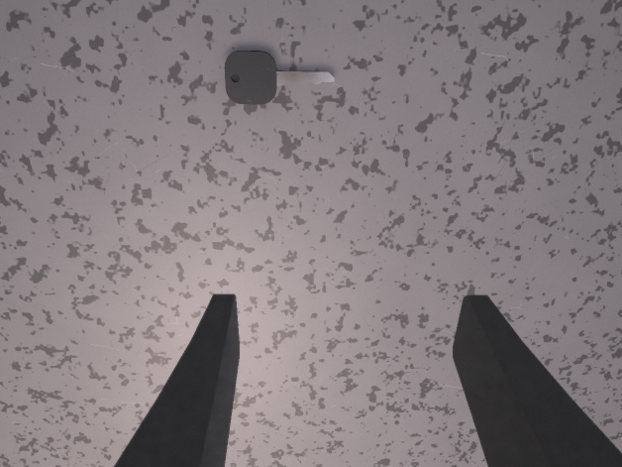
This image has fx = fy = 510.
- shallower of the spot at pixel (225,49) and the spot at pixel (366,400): The spot at pixel (225,49).
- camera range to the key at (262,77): 245 mm.
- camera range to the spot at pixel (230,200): 275 mm.
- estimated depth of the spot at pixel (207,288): 298 mm.
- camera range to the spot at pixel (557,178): 280 mm.
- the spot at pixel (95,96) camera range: 248 mm.
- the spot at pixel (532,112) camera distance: 263 mm.
